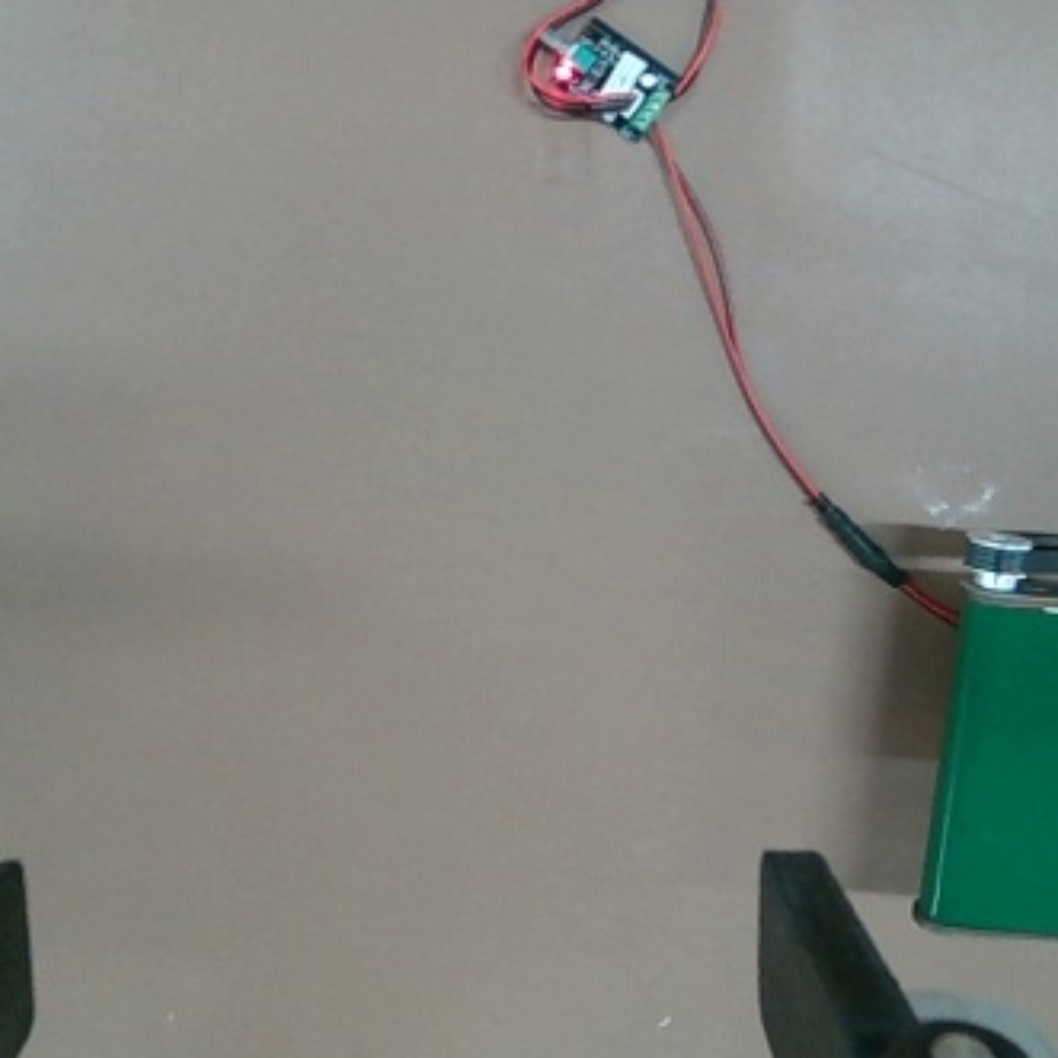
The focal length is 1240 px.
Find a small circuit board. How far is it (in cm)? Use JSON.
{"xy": [602, 65], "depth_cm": 54.9}
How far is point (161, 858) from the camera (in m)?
0.612
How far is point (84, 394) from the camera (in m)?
0.579
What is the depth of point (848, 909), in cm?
13.5
